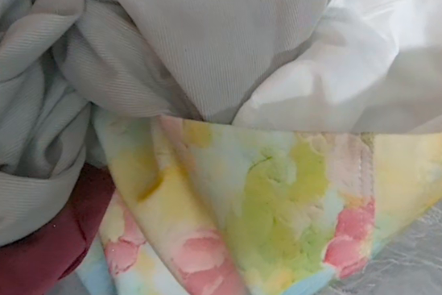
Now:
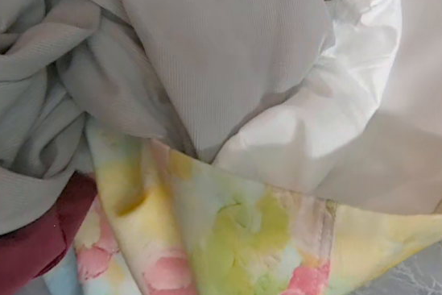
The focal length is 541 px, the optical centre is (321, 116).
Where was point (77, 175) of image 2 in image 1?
[89, 169]
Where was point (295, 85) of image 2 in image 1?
[306, 40]
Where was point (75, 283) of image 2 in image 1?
[107, 278]
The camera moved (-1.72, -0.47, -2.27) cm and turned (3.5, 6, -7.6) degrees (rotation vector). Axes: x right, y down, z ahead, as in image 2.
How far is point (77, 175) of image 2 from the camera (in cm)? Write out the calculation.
Same point in image 1: (89, 169)
Lens distortion: small, but non-square pixels can throw off triangulation
Depth by eye ≈ 26.6 cm
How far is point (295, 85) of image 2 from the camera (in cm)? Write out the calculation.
Same point in image 1: (306, 40)
Lens distortion: small, but non-square pixels can throw off triangulation
Depth by eye ≈ 26.9 cm
